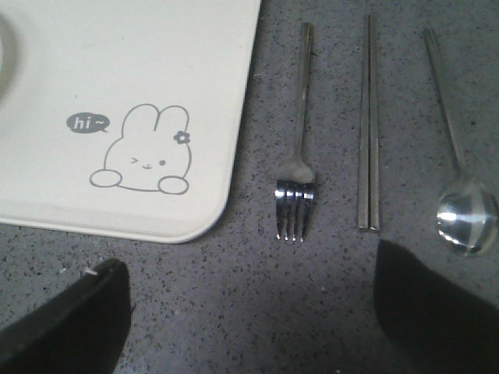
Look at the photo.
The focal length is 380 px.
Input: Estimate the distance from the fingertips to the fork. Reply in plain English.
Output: Looks like 13.9 cm.
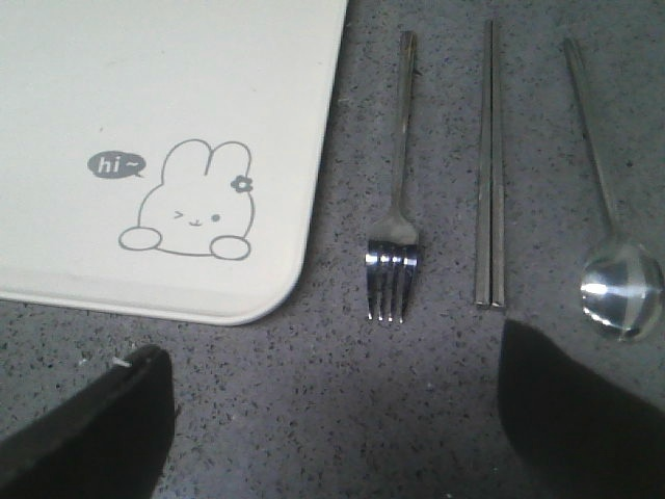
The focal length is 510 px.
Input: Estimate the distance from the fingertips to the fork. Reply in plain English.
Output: Looks like 13.9 cm.
